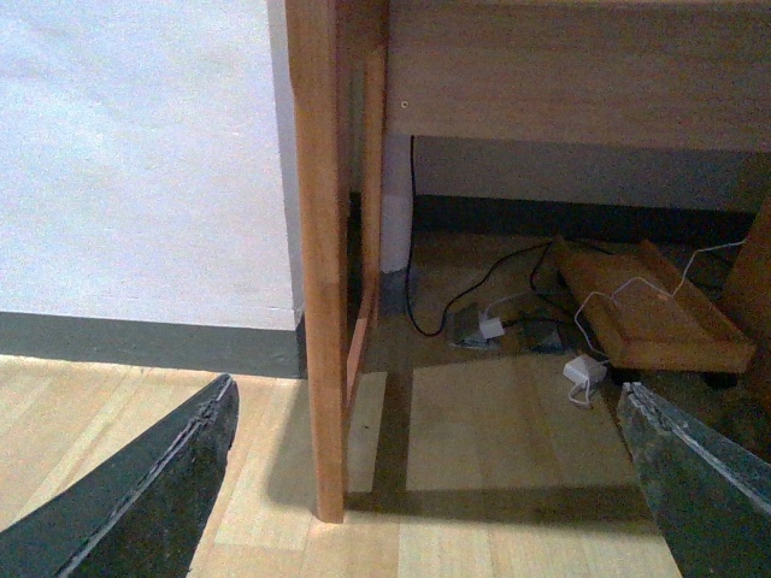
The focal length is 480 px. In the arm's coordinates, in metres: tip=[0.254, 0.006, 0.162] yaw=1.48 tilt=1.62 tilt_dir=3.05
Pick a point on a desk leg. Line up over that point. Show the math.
Desk leg: at (316, 266)
Where the gripper would land: below the picture
Error right in the picture ≈ -0.065 m
Error up in the picture ≈ 0.321 m
Picture right, in the arm's axes = (cos(yaw), sin(yaw)) = (cos(1.48), sin(1.48)) = (0.091, 0.996)
Picture up, in the arm's axes = (-sin(yaw), cos(yaw)) = (-0.996, 0.091)
Move = error right × picture right + error up × picture up = -0.065 × (0.091, 0.996) + 0.321 × (-0.996, 0.091) = (-0.326, -0.036) m
Target = tip + move = (0.254, 0.006) + (-0.326, -0.036) = (-0.072, -0.030) m
Length of the move = √((-0.326)² + (-0.036)²) = 0.328 m
Lined up to begin with (within 0.02 m)? 0.328 ≥ 0.02, so no
